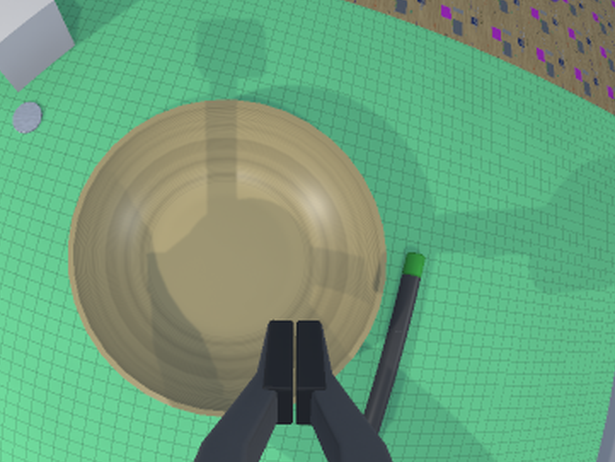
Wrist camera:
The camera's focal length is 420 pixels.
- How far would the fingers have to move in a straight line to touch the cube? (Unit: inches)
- approximately 8.6 inches
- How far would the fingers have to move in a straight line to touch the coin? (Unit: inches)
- approximately 8.2 inches
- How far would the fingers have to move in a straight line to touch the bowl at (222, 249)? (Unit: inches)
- approximately 3.6 inches
